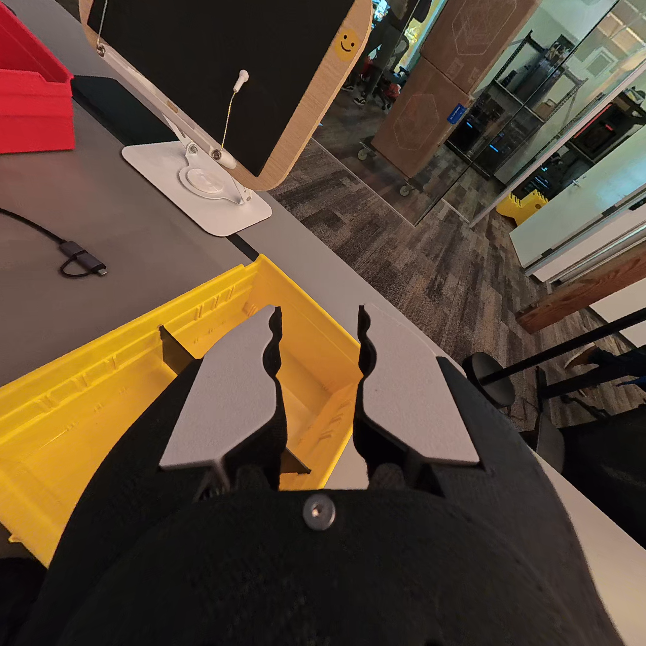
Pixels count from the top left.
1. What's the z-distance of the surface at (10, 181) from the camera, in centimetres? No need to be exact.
34 cm
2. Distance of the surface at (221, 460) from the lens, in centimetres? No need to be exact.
6 cm
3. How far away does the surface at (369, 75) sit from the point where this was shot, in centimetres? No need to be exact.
439 cm
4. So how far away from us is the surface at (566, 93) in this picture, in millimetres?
4517 mm
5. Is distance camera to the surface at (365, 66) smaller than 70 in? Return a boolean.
False
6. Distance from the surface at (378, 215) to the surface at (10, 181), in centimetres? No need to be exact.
239 cm
